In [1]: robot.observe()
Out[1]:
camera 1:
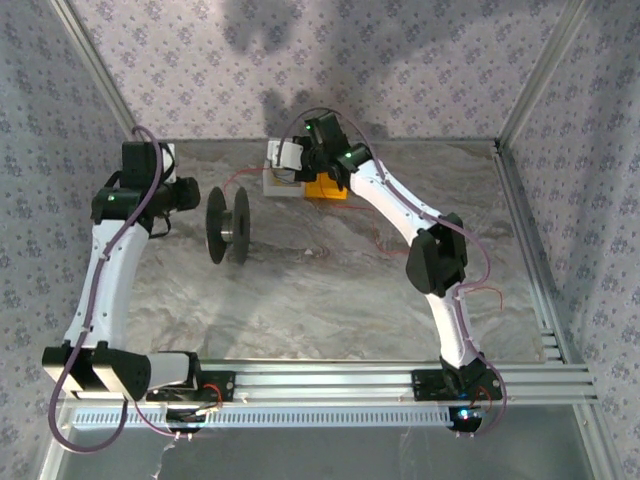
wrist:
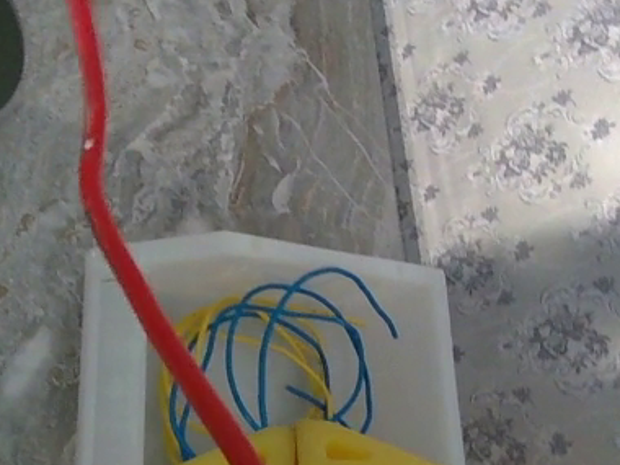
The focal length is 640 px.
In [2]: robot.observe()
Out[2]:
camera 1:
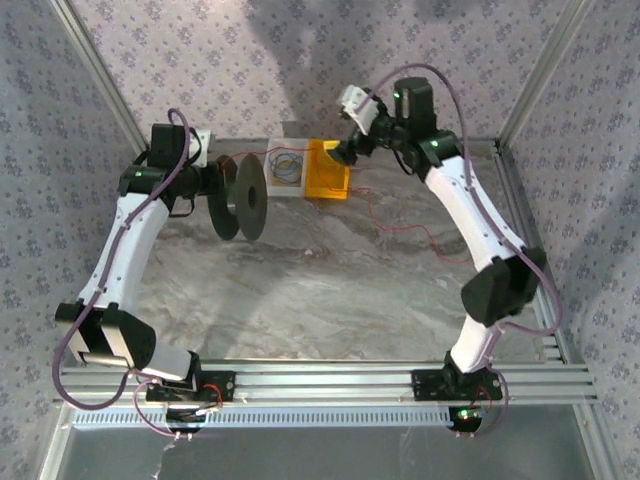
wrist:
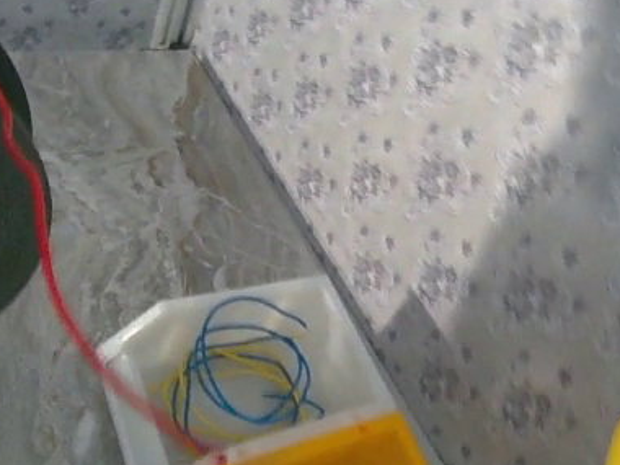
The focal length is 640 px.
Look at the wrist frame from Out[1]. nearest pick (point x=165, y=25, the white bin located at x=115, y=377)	the white bin located at x=115, y=377
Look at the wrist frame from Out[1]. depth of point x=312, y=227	40.8 cm
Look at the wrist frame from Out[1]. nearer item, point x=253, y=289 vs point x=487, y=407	point x=253, y=289
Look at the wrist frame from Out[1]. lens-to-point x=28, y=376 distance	28.0 cm
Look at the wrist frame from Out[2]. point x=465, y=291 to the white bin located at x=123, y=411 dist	27.3 cm
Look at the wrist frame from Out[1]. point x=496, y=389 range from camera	41.6 cm
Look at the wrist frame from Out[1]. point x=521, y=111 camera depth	41.7 cm
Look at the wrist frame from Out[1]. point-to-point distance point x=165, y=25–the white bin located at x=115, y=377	21.4 cm
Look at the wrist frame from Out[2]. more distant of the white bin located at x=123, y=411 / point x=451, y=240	point x=451, y=240
